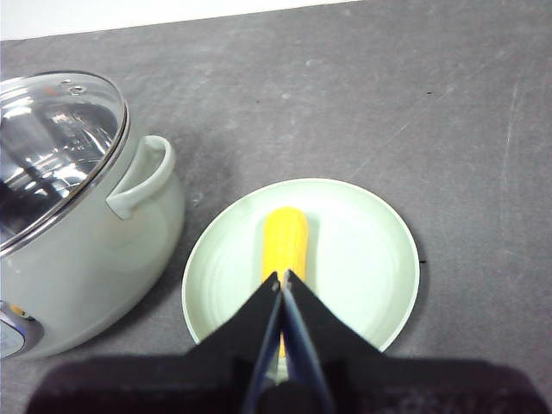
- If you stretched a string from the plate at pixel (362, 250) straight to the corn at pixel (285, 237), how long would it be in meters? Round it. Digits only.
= 0.07
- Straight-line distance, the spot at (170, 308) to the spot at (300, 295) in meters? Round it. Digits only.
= 0.28
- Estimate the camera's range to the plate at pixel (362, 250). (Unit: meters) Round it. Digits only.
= 0.35
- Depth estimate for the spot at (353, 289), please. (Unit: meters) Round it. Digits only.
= 0.33
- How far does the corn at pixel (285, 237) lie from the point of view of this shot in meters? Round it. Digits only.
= 0.33
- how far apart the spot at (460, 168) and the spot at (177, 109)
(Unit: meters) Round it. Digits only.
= 0.40
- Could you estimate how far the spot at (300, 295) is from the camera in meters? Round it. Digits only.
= 0.11
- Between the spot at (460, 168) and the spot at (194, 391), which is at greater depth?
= spot at (460, 168)
